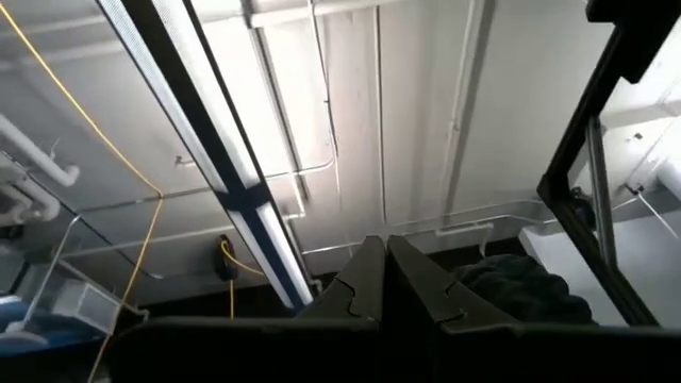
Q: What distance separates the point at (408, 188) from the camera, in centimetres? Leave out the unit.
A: 264.8
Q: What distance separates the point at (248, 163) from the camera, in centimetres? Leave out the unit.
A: 126.4
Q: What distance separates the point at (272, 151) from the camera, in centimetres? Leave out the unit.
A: 219.1
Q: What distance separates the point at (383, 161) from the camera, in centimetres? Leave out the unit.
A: 238.0
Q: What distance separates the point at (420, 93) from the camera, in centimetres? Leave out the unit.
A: 199.1
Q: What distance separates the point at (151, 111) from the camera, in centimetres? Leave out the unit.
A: 183.2
